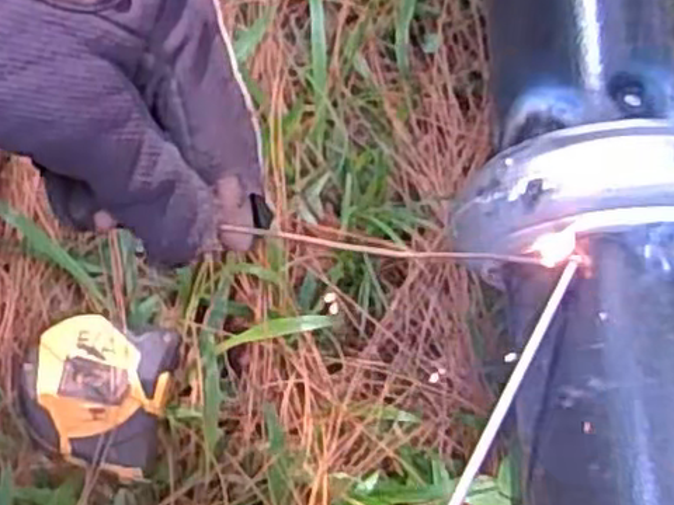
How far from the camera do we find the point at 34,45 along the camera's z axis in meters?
0.267

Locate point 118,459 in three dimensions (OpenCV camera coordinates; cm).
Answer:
(-11.1, 10.5, 46.0)

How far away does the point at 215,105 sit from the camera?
0.306 meters

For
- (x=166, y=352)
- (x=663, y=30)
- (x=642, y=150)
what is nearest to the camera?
(x=642, y=150)

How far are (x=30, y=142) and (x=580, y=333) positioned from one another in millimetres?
221

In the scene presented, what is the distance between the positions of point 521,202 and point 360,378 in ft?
0.510

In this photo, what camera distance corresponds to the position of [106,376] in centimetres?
47.1

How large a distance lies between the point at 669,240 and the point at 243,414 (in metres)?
0.232

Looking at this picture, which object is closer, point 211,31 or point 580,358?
point 211,31

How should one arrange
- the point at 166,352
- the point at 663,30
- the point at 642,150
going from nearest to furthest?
the point at 642,150 → the point at 663,30 → the point at 166,352

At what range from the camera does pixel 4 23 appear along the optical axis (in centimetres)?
26.4

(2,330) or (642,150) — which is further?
(2,330)

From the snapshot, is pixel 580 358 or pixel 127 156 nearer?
pixel 127 156

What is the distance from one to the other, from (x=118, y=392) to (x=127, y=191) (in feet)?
0.669

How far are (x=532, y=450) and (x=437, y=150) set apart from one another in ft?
0.766

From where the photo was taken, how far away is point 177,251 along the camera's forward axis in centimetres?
31.2

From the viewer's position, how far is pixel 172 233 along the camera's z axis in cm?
30.8

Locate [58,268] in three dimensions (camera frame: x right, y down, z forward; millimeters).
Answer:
(-159, 9, 519)

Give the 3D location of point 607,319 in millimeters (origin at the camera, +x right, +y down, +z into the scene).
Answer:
(104, 26, 368)

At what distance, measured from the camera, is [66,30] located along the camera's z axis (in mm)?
269

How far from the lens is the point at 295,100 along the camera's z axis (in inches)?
20.89

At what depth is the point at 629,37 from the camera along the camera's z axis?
0.405m

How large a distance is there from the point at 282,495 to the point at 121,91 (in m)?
0.220
